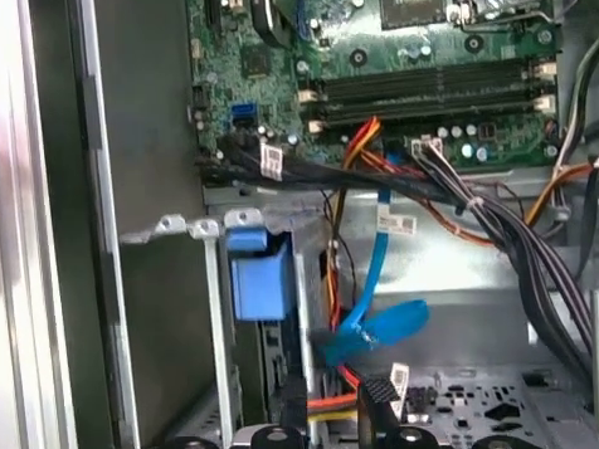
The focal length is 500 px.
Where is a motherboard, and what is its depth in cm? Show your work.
Position in the image: (337, 15)
Endpoints: (190, 37), (558, 37)
Size in the image = 558 − 190 = 368 px
Actual size ≈ 24.6 cm
Distance = focal length × actual size / size in the image = 500 × 24.6 / 368 = 33.4 cm
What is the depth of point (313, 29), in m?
0.340
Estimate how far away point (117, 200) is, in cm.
21.8
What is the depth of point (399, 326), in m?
0.237
